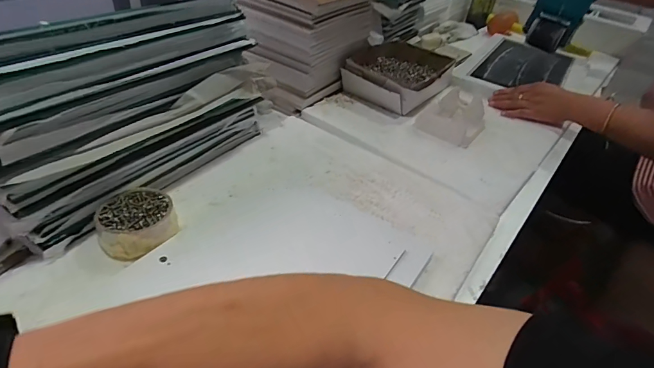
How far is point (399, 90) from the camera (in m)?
0.858
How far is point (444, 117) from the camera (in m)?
0.754
